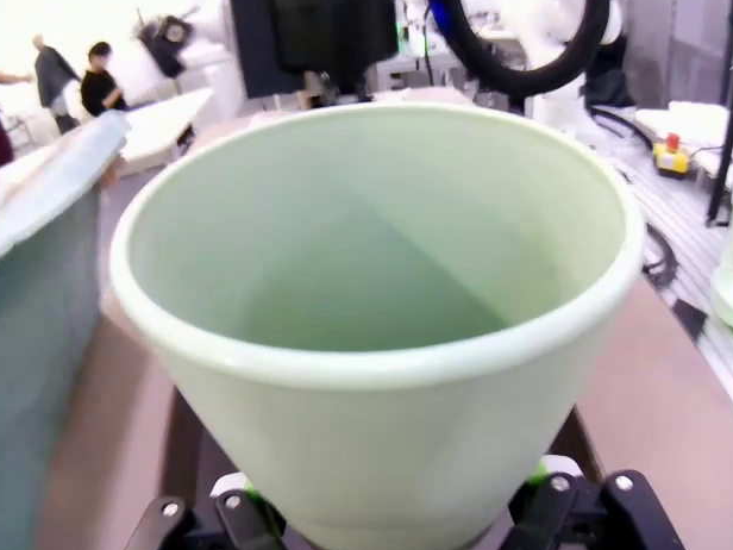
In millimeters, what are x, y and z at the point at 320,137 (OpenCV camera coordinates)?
(-12, -36, 109)

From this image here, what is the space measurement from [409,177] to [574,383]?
0.07 metres

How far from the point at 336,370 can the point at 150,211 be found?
0.06 metres

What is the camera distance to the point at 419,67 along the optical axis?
2141mm

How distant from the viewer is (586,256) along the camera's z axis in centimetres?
8.3

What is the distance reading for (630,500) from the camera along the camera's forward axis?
77 mm

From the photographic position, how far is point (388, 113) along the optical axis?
108 millimetres

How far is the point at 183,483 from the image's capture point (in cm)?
26.0

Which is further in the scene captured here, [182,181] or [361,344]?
[361,344]

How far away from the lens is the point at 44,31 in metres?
3.35

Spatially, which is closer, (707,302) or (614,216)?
(614,216)

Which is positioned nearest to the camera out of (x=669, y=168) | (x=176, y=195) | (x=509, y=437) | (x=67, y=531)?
(x=509, y=437)

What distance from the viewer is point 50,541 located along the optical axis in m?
0.23

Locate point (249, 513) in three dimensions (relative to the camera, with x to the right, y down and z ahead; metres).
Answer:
(-0.028, 0.057, 0.090)

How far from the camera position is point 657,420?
0.26m

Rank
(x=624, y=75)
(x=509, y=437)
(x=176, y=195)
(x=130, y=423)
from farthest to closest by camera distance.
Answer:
(x=624, y=75) > (x=130, y=423) > (x=176, y=195) > (x=509, y=437)

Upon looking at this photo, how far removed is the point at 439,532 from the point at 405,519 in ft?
0.05

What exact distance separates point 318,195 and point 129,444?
30.7cm

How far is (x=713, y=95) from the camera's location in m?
2.45

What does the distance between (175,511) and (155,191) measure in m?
0.07

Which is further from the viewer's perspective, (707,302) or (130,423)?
(707,302)

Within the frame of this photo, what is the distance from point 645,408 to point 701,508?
0.10 m

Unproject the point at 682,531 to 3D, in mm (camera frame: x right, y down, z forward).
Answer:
(211, 169, 194)
